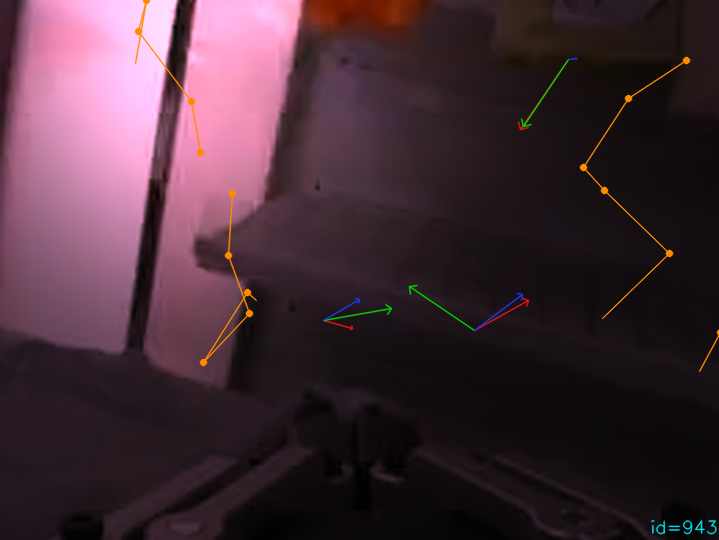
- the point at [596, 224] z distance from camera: 1.36 meters
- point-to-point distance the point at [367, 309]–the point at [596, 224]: 0.48 meters
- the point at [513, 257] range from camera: 1.28 meters
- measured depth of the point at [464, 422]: 1.44 meters
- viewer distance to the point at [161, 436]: 0.48 meters
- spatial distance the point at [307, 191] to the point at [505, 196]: 0.31 meters
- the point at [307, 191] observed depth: 1.44 meters
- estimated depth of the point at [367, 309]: 1.04 meters
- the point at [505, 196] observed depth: 1.39 meters
